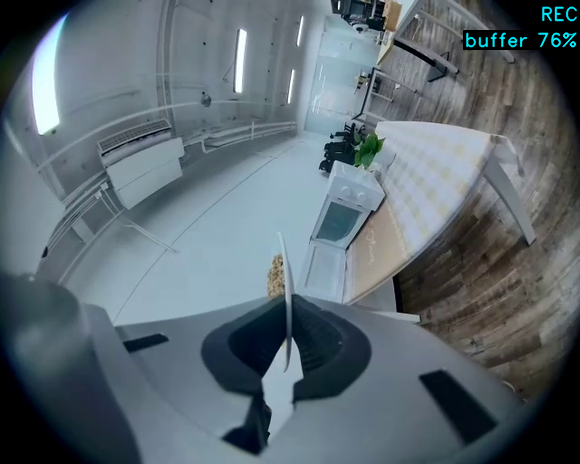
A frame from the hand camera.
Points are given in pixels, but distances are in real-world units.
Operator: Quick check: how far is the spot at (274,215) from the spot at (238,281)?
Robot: Approx. 0.80 metres.
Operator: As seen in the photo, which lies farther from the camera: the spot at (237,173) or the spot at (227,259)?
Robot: The spot at (237,173).
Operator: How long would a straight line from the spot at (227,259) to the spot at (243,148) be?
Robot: Approx. 3.07 metres.
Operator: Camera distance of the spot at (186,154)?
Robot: Approx. 1.52 metres.
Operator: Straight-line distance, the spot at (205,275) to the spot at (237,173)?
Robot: Approx. 1.73 metres.
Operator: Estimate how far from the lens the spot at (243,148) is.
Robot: Approx. 3.00 metres.
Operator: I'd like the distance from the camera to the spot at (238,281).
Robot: Approx. 0.93 metres.
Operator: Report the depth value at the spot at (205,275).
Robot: Approx. 0.90 metres.
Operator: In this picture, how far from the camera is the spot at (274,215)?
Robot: Approx. 1.47 metres.
